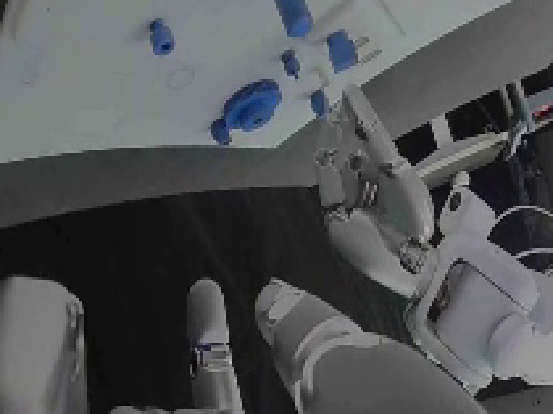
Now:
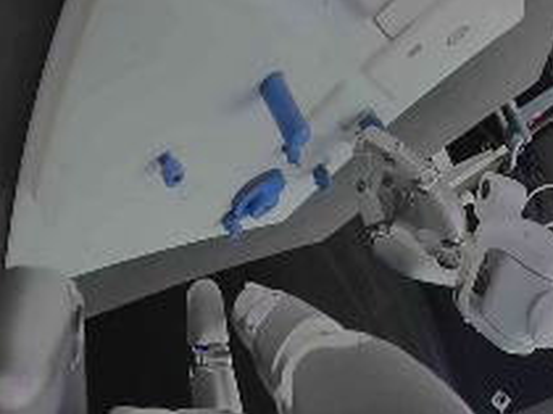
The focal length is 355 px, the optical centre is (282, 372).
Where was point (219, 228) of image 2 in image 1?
[208, 135]
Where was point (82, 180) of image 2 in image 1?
[68, 31]
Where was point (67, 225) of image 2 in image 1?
[47, 87]
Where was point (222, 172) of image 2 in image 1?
[216, 66]
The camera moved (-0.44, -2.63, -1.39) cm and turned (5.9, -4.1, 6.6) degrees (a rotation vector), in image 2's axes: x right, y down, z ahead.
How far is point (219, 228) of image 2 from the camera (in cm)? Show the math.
Same point in image 1: (208, 135)
Lens distortion: too large to triangulate
Estimated depth ≈ 37.0 cm
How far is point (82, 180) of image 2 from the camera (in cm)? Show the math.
Same point in image 1: (68, 31)
Lens distortion: too large to triangulate
Estimated depth ≈ 15.5 cm
